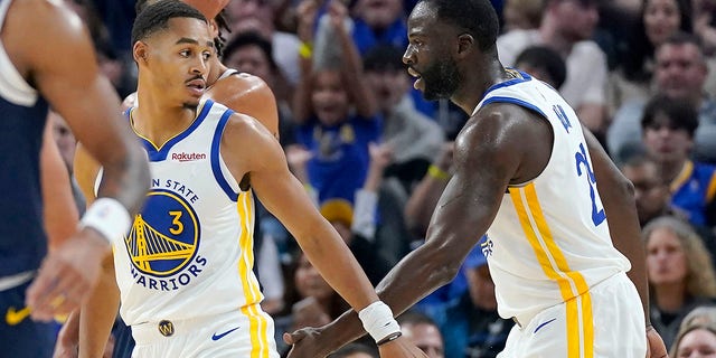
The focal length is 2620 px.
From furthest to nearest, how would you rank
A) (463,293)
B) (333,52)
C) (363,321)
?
(333,52) > (463,293) > (363,321)

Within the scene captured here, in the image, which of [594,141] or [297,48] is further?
[297,48]

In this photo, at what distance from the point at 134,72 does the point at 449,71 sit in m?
11.9

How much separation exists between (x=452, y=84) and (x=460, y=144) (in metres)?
0.76

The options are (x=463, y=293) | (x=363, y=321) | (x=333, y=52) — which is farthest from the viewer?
(x=333, y=52)

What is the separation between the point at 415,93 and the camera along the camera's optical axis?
21062mm

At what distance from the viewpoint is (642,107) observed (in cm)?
1989

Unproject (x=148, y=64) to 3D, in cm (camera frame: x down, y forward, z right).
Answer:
(-43, 985, -79)

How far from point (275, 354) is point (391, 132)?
10.5 m

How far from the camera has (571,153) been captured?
31.2 ft

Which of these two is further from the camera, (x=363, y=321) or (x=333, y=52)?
(x=333, y=52)

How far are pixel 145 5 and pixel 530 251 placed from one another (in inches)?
95.2

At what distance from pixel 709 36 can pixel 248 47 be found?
4.10m

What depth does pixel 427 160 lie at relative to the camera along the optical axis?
64.3 ft

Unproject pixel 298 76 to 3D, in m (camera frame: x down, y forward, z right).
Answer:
(-0.86, 22.08, -0.50)

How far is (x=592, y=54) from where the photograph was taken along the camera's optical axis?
809 inches

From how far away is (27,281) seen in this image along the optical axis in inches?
292

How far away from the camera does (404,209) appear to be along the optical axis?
18937 mm

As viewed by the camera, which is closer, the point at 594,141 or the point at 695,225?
the point at 594,141

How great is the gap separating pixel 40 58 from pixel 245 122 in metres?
2.84

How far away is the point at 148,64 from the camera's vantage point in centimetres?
985

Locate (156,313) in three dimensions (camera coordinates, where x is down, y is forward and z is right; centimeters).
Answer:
(48, 935, -72)

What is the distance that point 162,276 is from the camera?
9344 millimetres
